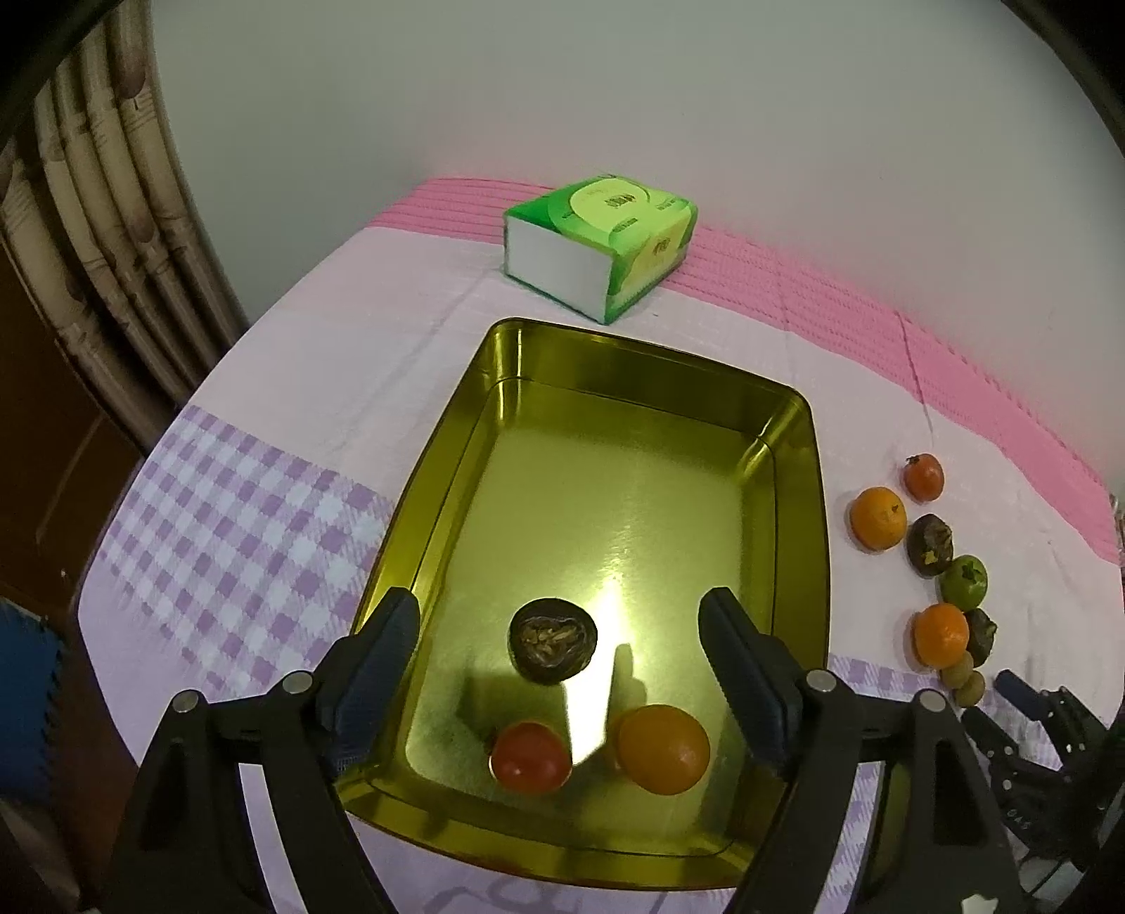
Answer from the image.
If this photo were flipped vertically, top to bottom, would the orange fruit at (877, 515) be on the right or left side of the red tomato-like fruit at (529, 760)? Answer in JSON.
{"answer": "right"}
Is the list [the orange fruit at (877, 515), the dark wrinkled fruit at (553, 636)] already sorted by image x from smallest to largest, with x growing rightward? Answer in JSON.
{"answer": "no"}
